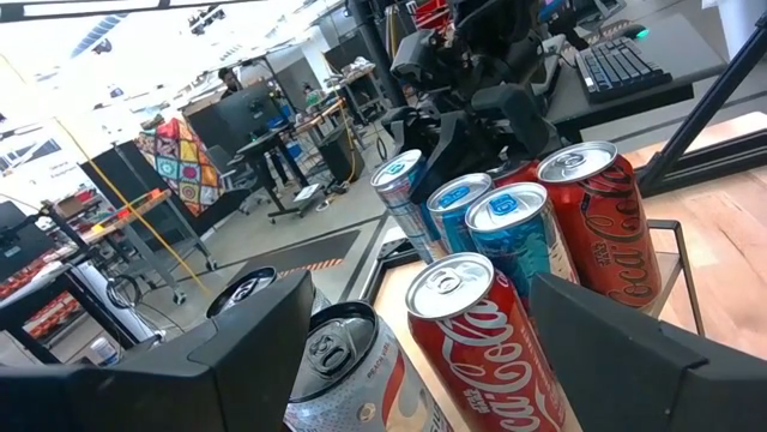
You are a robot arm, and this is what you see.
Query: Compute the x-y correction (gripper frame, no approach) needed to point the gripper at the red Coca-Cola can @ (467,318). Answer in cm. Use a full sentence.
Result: To center the red Coca-Cola can @ (467,318) on the tool axis, the gripper moves 3.0 cm to the right and 5.8 cm down.
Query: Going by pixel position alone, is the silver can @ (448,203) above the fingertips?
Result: Yes.
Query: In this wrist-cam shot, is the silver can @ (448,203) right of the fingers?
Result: yes
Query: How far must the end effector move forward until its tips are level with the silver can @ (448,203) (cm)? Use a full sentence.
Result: Along the tool axis, the silver can @ (448,203) sits beyond the tool tip by 17.4 cm.
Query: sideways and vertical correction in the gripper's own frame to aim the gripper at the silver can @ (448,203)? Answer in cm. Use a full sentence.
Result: The alignment correction needed for the silver can @ (448,203) in the gripper's frame is 3.4 cm to the right and 3.0 cm down.
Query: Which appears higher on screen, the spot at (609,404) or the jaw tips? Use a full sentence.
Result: The jaw tips are higher in the image.
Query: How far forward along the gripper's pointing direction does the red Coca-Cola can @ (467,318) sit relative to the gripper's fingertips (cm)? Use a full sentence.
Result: Projected onto the approach axis, the distance from the fingertips to the red Coca-Cola can @ (467,318) comes to 7.0 cm.
